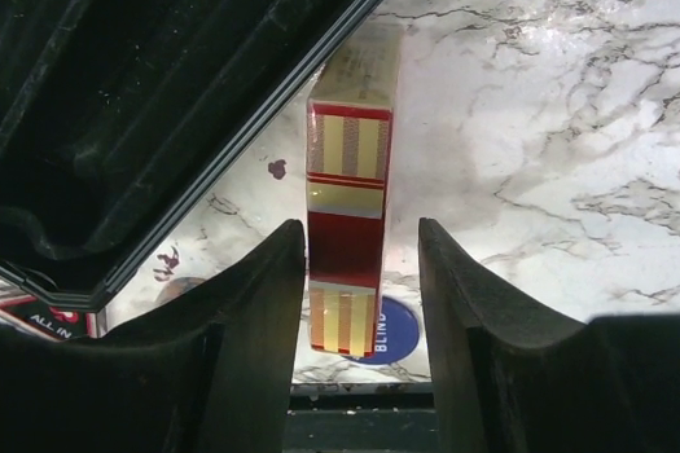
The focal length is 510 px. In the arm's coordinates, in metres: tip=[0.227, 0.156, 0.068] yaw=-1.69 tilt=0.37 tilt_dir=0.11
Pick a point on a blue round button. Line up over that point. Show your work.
Blue round button: pixel (398, 329)
Where the gripper would land: (361, 231)
Gap right in the picture ~ 0.007 m
Gap up in the picture ~ -0.101 m
Picture right, in the arm's axes = (cos(yaw), sin(yaw)) = (cos(-1.69), sin(-1.69)) = (-0.119, -0.993)
Picture up, in the arm's axes = (-sin(yaw), cos(yaw)) = (0.993, -0.119)
Move = gap right * picture right + gap up * picture up = 0.007 * (-0.119, -0.993) + (-0.101) * (0.993, -0.119) = (-0.101, 0.005) m
Target = tip + move = (0.227, 0.156) + (-0.101, 0.005) = (0.126, 0.161) m
Distance to move = sqrt((-0.101)**2 + 0.005**2) = 0.101 m
Already lined up (within 0.02 m)? 0.101 >= 0.02, so no
